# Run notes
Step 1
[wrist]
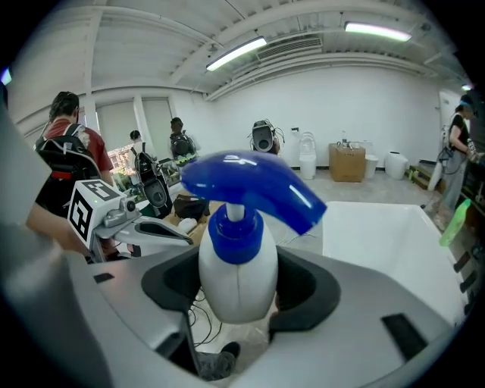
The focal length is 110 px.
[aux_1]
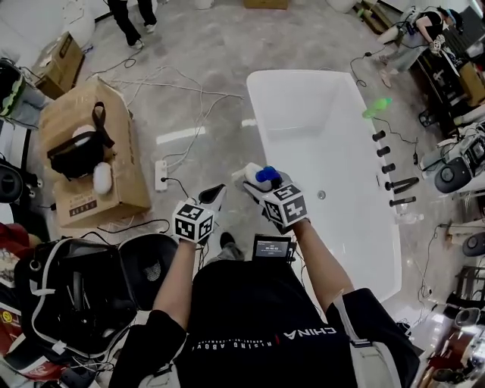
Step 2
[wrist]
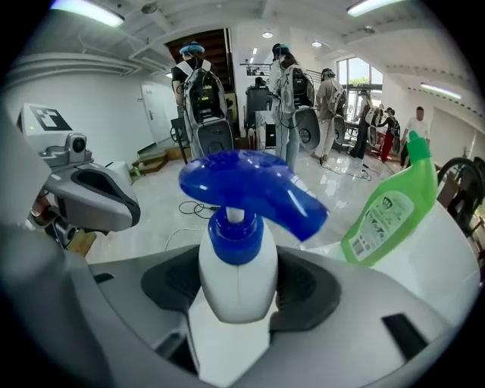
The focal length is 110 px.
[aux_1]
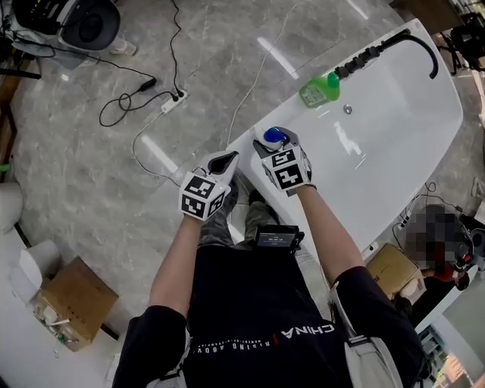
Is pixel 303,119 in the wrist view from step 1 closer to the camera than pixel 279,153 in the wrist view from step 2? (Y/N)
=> N
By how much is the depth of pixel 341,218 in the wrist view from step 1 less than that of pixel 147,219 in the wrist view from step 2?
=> 1.7 ft
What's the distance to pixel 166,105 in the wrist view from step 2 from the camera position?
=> ~11.6 ft
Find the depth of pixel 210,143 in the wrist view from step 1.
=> ~10.5 ft
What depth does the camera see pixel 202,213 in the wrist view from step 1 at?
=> ~3.1 ft
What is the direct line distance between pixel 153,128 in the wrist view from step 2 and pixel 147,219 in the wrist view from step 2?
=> ~11.7 ft
